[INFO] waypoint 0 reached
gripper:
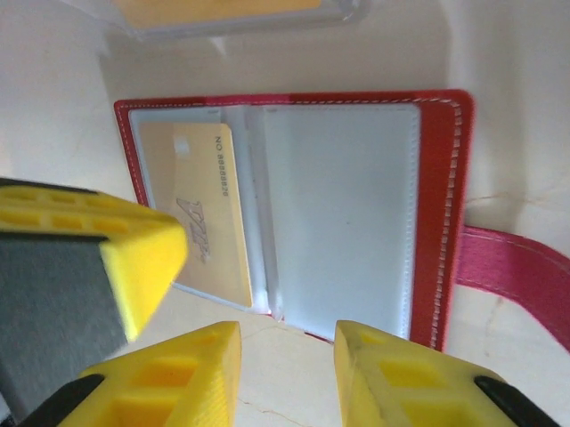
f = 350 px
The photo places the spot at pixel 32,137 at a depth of 24 cm.
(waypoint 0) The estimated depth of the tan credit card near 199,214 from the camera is 16 cm.
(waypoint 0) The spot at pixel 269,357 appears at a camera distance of 19 cm.
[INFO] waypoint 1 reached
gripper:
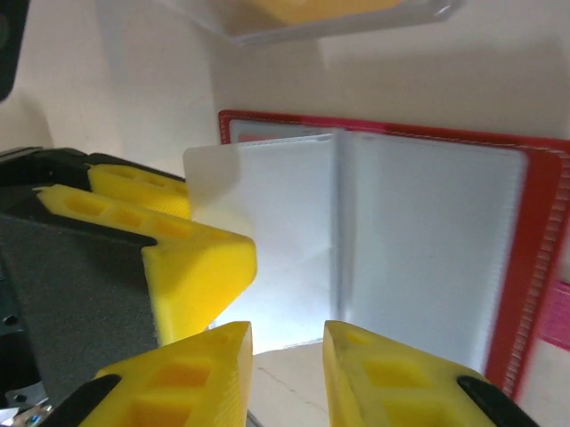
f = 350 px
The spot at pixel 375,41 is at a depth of 12 cm.
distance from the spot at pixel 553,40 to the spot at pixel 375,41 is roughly 5 cm
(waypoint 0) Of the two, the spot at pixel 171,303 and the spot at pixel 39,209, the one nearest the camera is the spot at pixel 39,209.
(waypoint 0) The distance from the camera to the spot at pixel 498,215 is 10 cm.
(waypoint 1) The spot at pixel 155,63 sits 24 cm from the camera.
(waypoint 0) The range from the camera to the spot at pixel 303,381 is 18 cm.
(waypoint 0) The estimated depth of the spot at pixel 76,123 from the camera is 21 cm.
